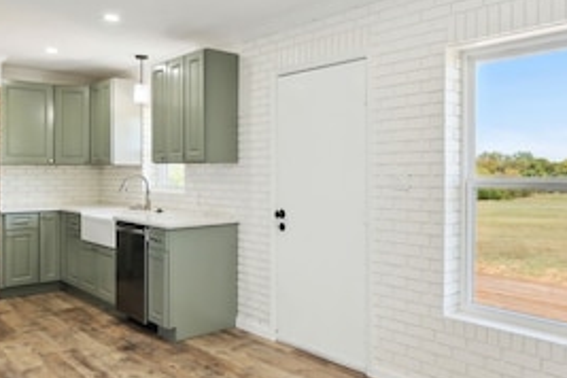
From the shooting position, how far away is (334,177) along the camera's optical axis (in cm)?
370

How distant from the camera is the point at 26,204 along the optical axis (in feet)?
21.0

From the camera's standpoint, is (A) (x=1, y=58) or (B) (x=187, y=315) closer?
(B) (x=187, y=315)

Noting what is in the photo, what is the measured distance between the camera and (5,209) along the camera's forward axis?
244 inches

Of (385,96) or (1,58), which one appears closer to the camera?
(385,96)

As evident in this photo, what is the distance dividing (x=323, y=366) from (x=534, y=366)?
153 centimetres

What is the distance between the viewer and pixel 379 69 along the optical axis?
10.9ft

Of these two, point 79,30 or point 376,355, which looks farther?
point 79,30

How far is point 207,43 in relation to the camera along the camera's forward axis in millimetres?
4913

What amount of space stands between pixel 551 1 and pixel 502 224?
4.11 feet

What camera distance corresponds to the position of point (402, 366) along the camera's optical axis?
10.5ft

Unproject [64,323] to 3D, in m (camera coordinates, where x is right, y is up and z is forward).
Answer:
(-1.88, -1.18, 4.87)

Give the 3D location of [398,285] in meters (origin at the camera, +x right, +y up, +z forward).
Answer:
(0.76, -0.62, 3.24)

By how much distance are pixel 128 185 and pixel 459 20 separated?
4730 mm

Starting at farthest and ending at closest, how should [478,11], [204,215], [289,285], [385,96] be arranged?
[204,215] > [289,285] > [385,96] > [478,11]

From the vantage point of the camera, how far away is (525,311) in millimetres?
2757

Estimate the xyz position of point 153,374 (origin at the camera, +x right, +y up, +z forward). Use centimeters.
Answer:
(-83, -123, 361)

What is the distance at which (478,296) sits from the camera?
2.98 m

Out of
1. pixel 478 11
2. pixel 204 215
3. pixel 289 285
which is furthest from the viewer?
pixel 204 215

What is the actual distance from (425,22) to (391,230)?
1334 millimetres

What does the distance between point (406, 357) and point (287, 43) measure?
2.51 metres

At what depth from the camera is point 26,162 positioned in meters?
6.15

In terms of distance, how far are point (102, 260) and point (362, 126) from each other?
3.08 meters
